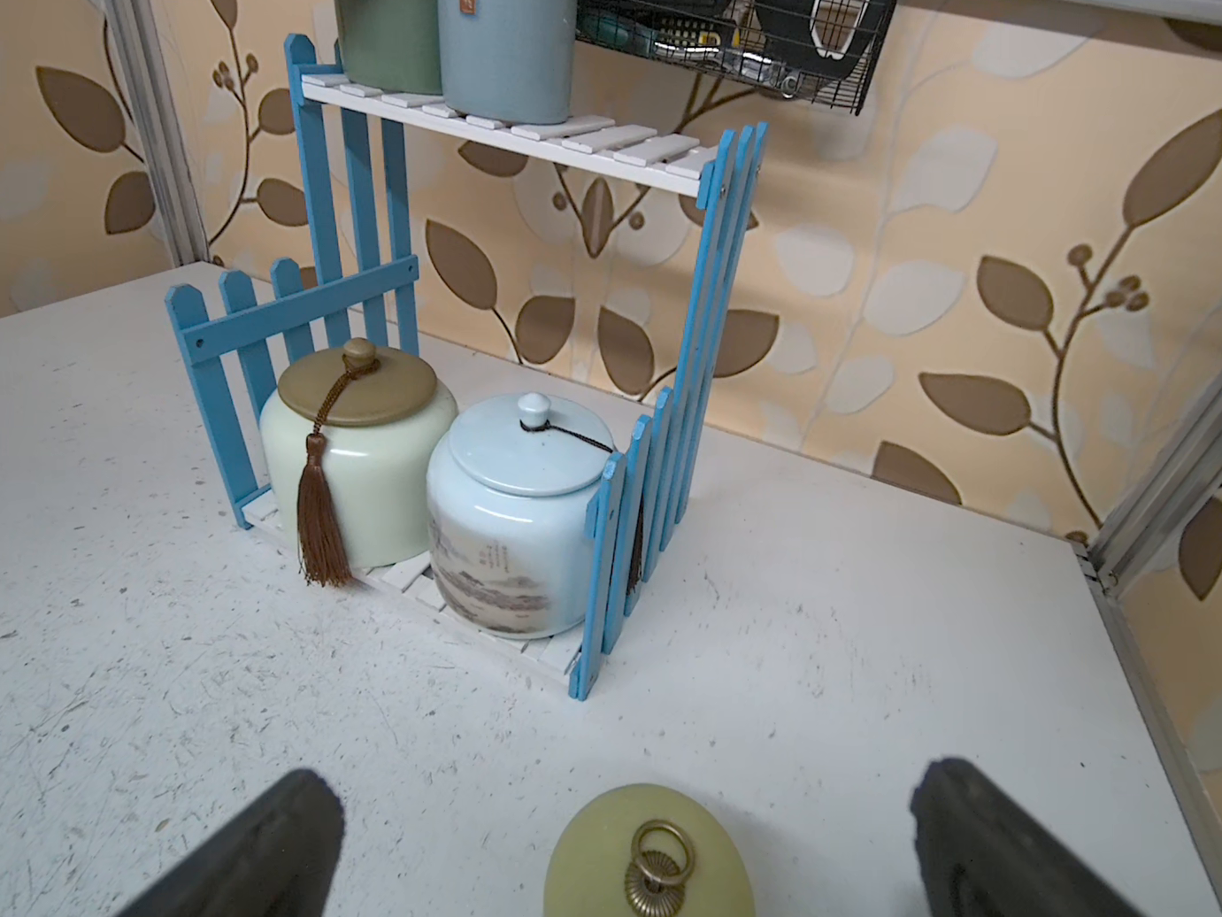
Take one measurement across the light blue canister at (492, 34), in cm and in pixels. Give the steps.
True size ≈ 7.5 cm
Endpoints: (440, 34), (574, 34)
Size in pixels = 574 - 440 = 134 px
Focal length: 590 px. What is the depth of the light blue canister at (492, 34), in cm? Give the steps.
Depth = focal length * true size / size in pixels = 590 * 7.5 / 134 = 33.0 cm
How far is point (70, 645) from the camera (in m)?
0.359
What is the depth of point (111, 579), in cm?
39.9
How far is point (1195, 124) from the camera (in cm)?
44.6
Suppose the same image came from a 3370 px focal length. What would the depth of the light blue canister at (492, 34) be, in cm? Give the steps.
Depth = focal length * true size / size in pixels = 3370 * 7.5 / 134 = 188.6 cm
